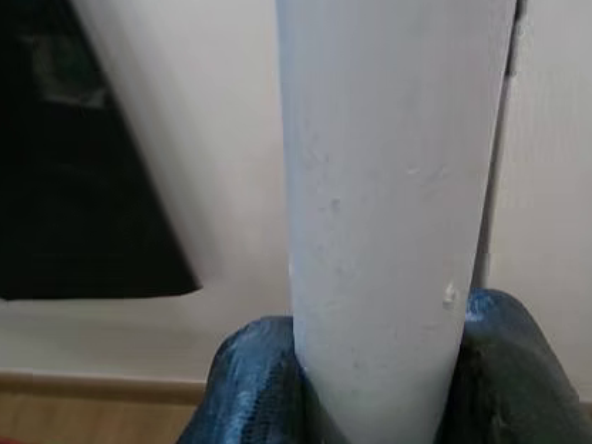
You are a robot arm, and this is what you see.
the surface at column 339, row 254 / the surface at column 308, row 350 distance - 1.6 cm.
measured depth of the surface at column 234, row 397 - 6.7 cm.
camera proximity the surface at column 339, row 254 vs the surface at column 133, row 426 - The surface at column 339, row 254.
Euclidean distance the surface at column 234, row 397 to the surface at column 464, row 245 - 3.2 cm.
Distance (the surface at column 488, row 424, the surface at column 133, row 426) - 99.1 cm.
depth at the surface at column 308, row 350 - 7.3 cm.
